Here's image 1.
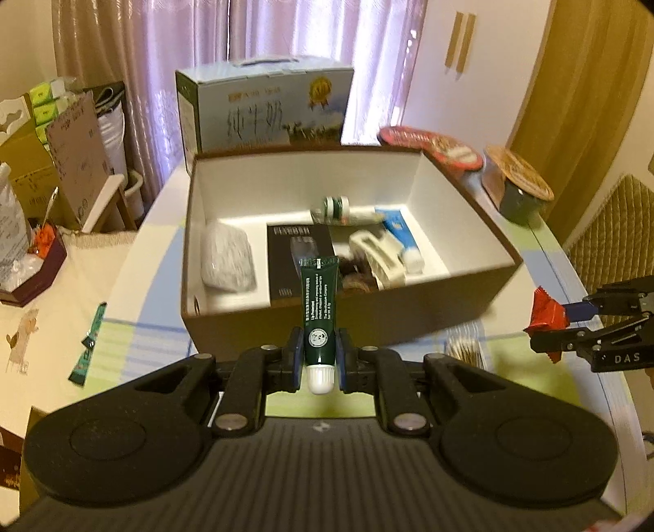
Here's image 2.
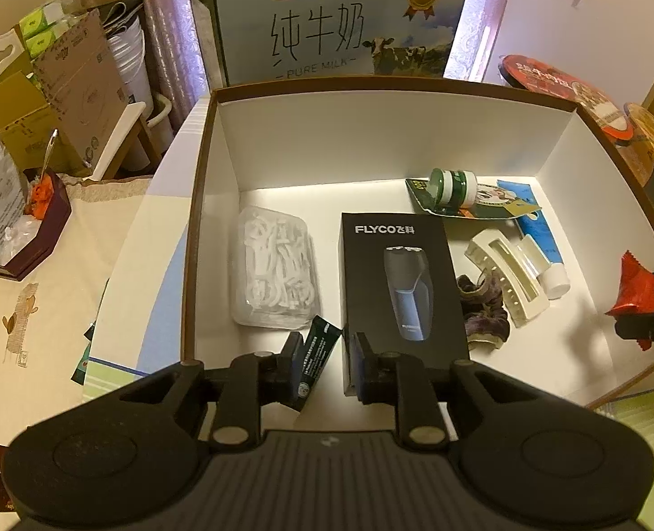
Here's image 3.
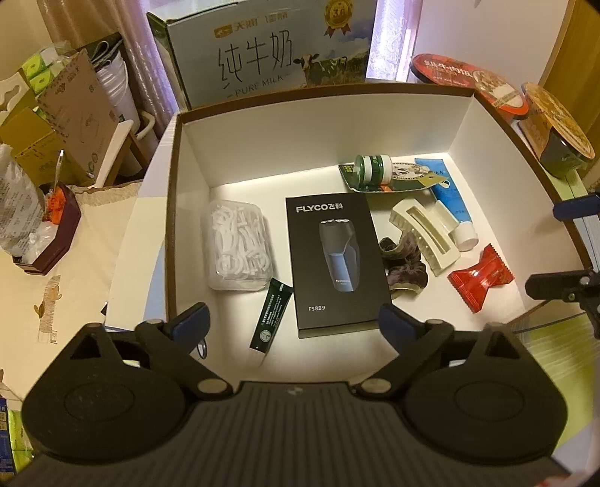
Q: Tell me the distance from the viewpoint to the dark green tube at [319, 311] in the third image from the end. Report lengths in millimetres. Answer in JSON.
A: {"answer_mm": 137}
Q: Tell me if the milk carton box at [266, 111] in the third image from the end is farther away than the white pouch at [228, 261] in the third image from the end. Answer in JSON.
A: {"answer": true}
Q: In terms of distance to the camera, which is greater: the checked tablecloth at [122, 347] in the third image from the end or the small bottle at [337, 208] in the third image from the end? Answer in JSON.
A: {"answer": "small bottle"}
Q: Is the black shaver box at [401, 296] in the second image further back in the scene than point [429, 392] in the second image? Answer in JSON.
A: {"answer": true}
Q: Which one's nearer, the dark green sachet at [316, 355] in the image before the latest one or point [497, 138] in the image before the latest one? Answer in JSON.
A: {"answer": "dark green sachet at [316, 355] in the image before the latest one"}
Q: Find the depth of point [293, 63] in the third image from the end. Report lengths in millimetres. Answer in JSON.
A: {"answer_mm": 413}
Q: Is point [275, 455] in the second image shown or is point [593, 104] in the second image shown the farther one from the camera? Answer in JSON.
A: {"answer": "point [593, 104] in the second image shown"}
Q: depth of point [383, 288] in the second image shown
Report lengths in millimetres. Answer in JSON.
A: {"answer_mm": 216}
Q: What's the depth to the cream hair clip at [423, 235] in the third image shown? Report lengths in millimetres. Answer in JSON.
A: {"answer_mm": 257}
